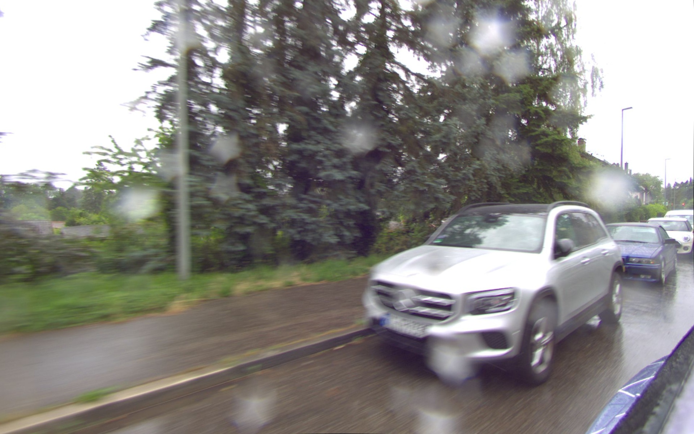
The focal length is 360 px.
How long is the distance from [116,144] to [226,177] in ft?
32.5

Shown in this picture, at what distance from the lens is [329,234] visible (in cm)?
820

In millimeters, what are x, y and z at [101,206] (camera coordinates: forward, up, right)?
(14037, 250, -9436)

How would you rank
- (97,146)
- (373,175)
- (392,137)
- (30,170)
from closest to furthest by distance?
(30,170)
(392,137)
(373,175)
(97,146)

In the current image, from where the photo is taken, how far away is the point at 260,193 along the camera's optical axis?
800 centimetres

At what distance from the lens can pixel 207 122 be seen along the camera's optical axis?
7155 mm

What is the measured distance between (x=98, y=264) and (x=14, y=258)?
1.36m

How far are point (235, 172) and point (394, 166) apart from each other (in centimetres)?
487

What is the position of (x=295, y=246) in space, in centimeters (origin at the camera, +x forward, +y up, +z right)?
(957, -86, -125)

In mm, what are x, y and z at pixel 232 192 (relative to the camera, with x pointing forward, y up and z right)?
(7344, 400, -2251)

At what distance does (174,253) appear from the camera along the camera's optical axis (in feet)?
23.9

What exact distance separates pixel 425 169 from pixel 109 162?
42.8ft

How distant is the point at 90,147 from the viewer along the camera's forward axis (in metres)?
14.4

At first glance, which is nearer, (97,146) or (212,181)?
(212,181)

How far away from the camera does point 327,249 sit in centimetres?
865

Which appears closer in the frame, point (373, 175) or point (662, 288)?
point (662, 288)

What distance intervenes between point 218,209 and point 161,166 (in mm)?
1412

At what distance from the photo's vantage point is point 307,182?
357 inches

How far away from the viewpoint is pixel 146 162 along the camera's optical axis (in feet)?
22.9

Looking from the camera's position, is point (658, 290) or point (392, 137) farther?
point (392, 137)

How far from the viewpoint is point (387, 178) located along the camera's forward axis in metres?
9.67

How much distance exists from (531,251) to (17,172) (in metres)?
8.71

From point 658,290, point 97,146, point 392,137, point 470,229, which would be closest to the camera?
point 470,229
